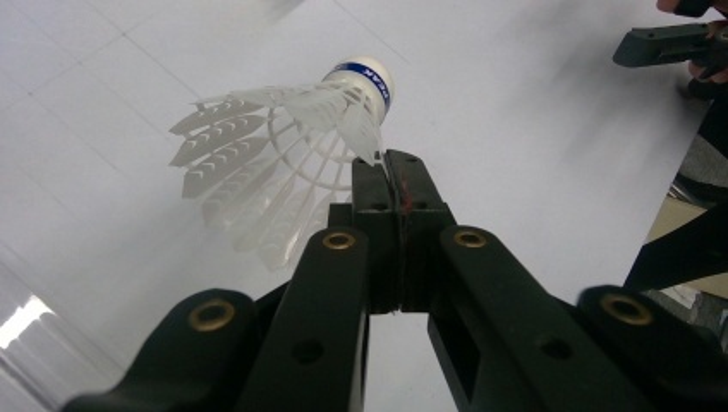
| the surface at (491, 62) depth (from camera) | 28.1 cm |
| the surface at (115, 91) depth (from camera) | 21.1 cm |
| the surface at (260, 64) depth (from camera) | 23.7 cm |
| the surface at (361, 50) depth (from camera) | 25.7 cm |
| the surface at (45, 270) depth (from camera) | 17.9 cm |
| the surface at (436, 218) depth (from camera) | 8.8 cm |
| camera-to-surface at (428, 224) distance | 8.7 cm |
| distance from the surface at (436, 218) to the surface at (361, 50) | 20.3 cm |
